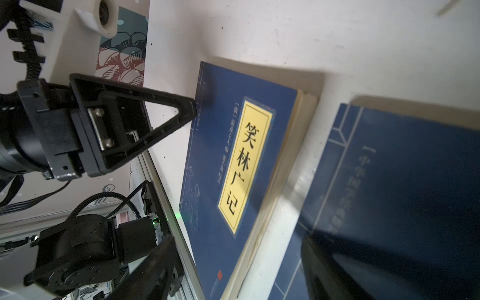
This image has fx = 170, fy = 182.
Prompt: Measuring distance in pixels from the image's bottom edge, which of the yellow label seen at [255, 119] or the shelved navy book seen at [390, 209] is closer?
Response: The shelved navy book.

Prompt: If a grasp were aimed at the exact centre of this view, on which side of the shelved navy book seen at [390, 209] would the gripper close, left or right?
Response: Left.

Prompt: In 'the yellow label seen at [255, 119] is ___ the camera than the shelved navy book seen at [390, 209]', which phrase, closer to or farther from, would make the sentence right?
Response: Farther from.

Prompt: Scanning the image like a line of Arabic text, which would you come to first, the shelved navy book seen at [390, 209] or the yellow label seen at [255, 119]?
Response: The shelved navy book.

